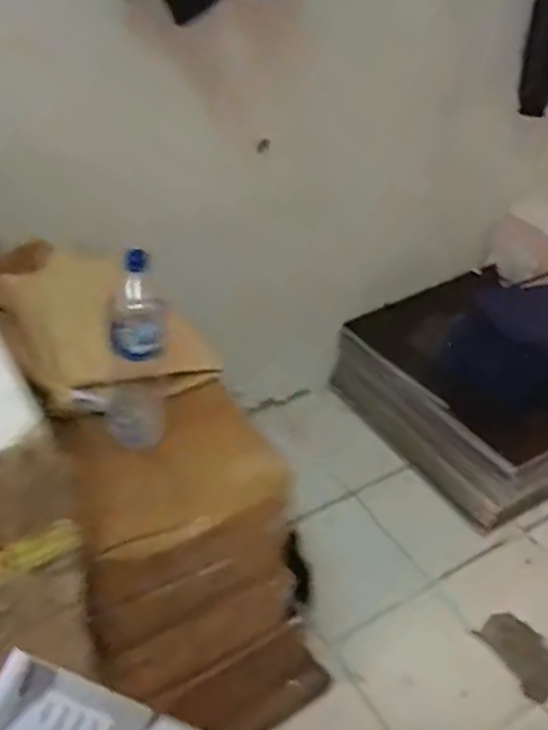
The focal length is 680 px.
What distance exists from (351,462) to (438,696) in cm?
82.0

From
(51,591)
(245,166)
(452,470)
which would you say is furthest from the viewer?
(452,470)

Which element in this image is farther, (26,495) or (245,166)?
(245,166)

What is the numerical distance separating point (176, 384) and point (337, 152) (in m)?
0.956

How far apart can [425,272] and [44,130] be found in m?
1.230

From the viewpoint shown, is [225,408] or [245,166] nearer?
[225,408]

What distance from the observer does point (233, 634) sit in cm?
119.9

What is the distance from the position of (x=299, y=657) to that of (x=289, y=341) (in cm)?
93.3

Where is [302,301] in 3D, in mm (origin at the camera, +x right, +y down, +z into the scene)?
(75, -186, 1993)

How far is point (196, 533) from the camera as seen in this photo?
0.975m

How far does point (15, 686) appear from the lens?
462mm

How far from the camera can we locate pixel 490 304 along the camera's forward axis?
6.615ft

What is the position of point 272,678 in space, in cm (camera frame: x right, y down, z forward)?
(-0.7, 58.3, 130.5)

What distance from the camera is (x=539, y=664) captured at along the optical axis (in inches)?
61.26

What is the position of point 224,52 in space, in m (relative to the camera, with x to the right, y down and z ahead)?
(-0.110, -0.682, 1.467)

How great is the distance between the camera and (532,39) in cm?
167.2

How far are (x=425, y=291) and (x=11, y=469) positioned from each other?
1.637 m

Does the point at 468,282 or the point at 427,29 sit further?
the point at 468,282

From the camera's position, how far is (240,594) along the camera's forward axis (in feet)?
3.812

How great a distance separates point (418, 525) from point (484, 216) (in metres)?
0.970

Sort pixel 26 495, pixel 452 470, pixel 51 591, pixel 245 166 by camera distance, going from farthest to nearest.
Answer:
pixel 452 470
pixel 245 166
pixel 51 591
pixel 26 495

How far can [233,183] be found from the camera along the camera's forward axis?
1716 millimetres

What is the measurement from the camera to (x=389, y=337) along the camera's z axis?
208.5 cm
